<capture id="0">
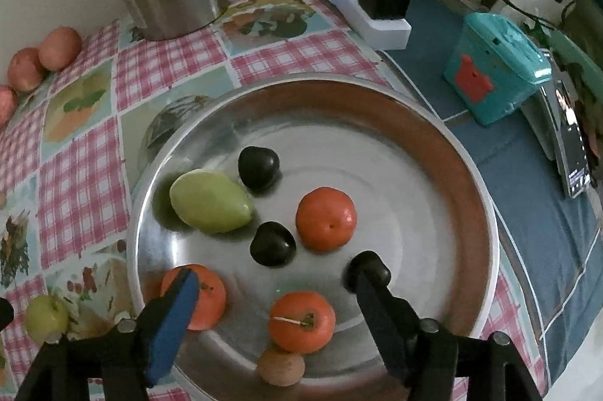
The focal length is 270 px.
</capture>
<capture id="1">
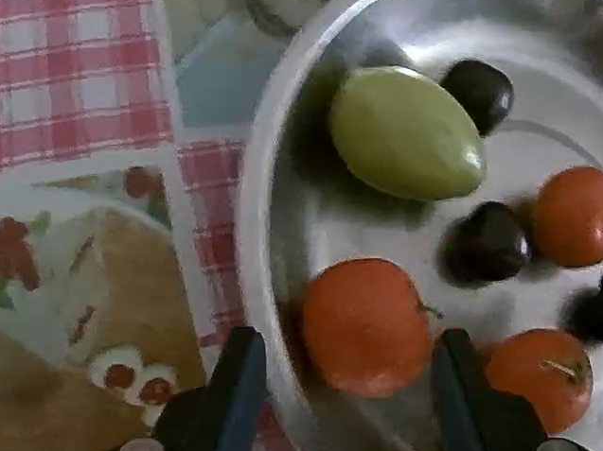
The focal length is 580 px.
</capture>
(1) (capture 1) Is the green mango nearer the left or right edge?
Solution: Right.
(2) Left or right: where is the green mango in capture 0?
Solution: Left.
